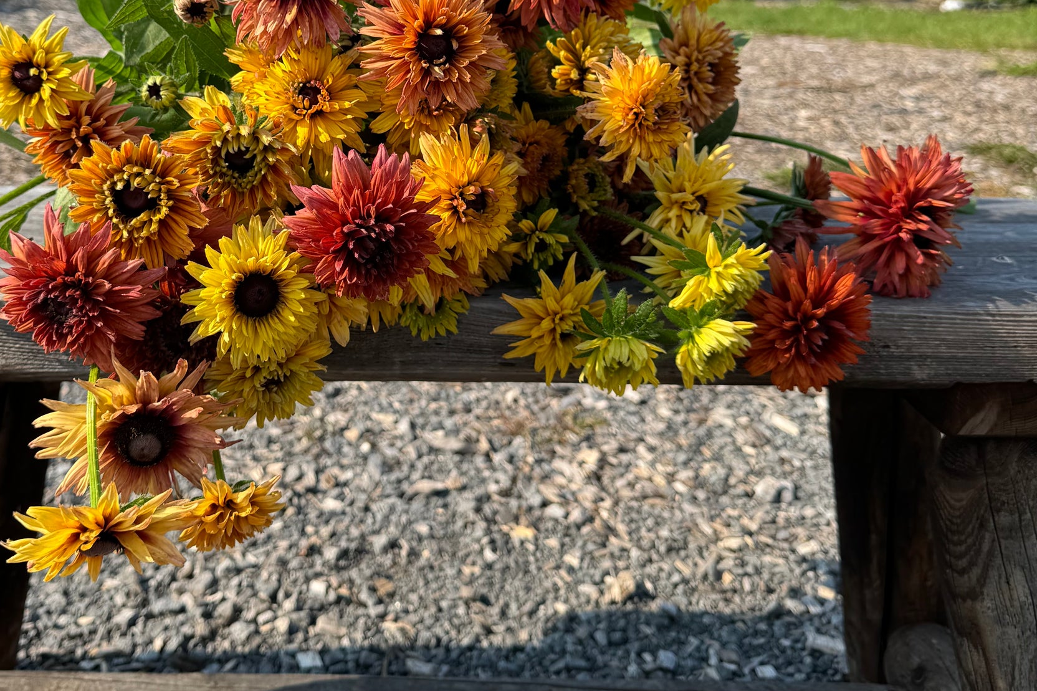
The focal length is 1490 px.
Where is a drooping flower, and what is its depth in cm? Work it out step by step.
Pixel: (136, 432)
Edges: (28, 444), (225, 417)
Size in the image = √((225 − 28)² + (444 − 417)²) = 199 px
Physical size ≈ 9.4 cm
Distance from the camera = focal length × physical size / size in the image = 1490 × 9.4 / 199 = 70.4 cm
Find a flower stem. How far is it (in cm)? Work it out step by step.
Pixel: (92, 440)
Edges: (91, 368), (95, 506)
Size in the image = √((95 − 91)² + (506 − 368)²) = 138 px
Physical size ≈ 6.5 cm
Distance from the camera = focal length × physical size / size in the image = 1490 × 6.5 / 138 = 70.2 cm
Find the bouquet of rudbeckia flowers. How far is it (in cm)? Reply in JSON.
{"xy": [376, 147], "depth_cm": 79.0}
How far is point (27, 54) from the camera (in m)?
0.757
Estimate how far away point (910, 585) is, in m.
1.133
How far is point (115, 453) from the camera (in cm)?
70.4
